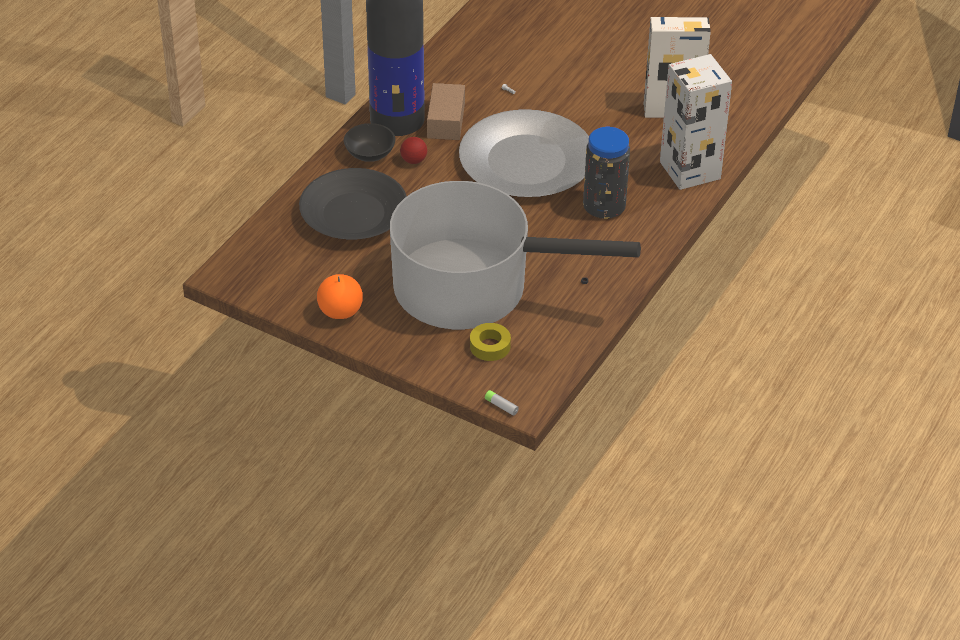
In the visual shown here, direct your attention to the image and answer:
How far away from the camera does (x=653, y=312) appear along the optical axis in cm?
420.1

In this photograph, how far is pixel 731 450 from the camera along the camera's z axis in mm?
3937

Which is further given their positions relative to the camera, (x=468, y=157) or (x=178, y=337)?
(x=178, y=337)

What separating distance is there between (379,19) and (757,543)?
1.223 meters

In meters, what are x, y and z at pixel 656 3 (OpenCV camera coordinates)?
(0.305, -0.546, 3.621)

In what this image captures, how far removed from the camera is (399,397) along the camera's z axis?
158.54 inches

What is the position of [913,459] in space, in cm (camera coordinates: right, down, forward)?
(81.1, 26.1, 392.5)

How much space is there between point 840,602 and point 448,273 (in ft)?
3.727

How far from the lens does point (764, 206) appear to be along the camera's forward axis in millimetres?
4433

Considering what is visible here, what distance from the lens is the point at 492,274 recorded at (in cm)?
298.3

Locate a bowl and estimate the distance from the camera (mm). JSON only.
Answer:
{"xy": [369, 141], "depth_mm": 3339}

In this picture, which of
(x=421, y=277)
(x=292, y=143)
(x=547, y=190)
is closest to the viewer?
(x=421, y=277)

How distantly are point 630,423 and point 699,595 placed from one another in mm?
423

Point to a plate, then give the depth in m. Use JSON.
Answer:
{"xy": [525, 152], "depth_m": 3.326}

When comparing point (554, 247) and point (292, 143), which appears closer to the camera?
point (554, 247)

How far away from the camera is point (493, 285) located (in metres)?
3.000

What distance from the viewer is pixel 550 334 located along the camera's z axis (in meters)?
3.040

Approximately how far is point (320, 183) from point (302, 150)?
132.3 centimetres

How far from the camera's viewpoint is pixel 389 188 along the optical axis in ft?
10.635
